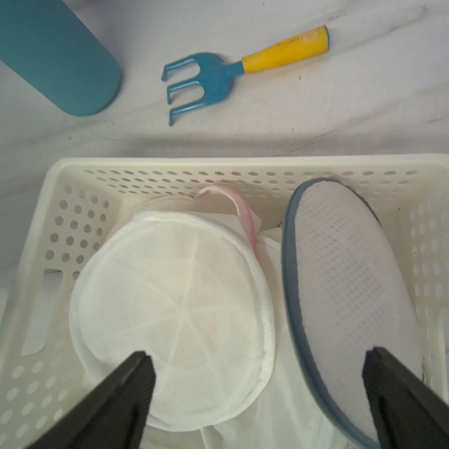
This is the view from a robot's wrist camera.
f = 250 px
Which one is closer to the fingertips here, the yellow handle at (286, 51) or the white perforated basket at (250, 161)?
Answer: That would be the white perforated basket.
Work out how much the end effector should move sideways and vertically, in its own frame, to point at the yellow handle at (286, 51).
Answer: Shift 0.031 m to the right and 0.119 m up.
